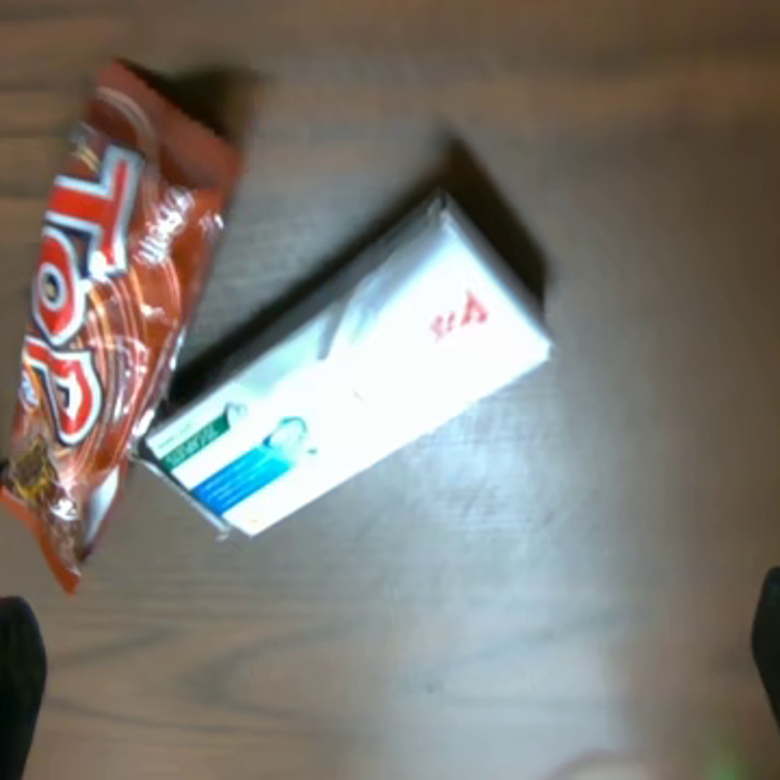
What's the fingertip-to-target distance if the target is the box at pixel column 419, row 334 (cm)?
11.1
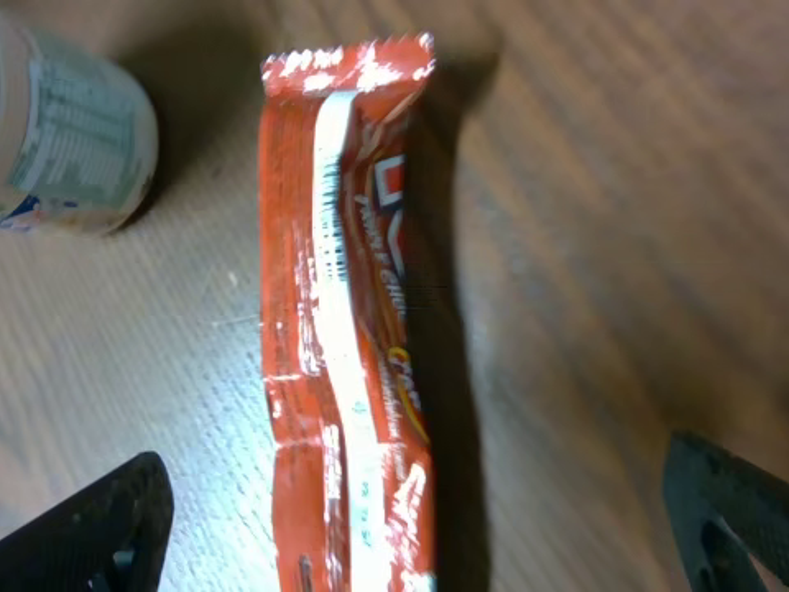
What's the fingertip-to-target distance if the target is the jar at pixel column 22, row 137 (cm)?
14.1
